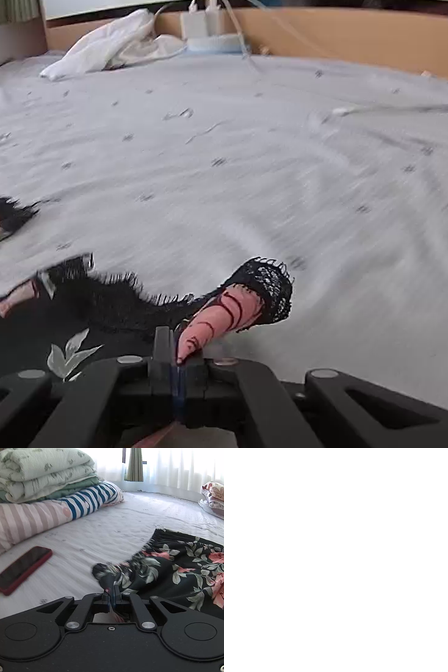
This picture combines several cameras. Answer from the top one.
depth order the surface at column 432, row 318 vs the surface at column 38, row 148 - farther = surface at column 38, row 148
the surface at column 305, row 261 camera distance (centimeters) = 27.1
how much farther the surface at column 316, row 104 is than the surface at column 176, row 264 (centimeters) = 30.1
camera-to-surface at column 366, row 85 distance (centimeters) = 65.6
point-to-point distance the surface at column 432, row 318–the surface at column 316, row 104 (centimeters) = 41.8
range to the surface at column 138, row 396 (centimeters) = 8.8
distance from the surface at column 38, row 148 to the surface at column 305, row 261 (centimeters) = 38.9
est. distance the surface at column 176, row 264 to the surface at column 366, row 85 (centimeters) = 51.0
